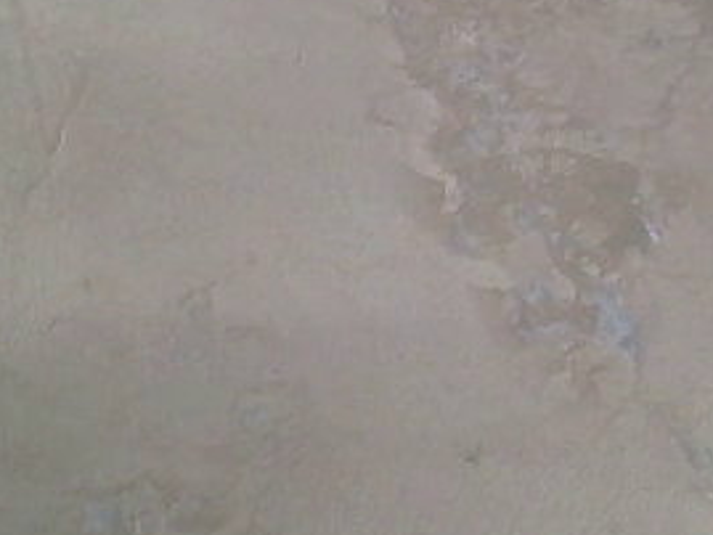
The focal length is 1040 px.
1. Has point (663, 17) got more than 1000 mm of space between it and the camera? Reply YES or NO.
NO
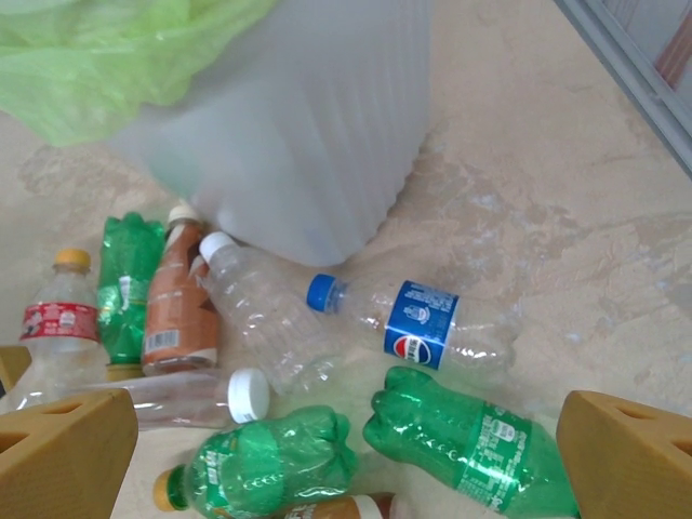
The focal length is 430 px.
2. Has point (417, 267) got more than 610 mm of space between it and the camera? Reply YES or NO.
NO
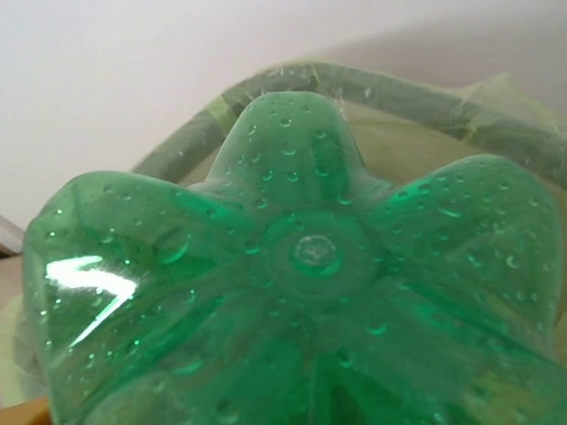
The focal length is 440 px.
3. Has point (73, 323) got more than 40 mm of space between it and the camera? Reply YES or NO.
YES
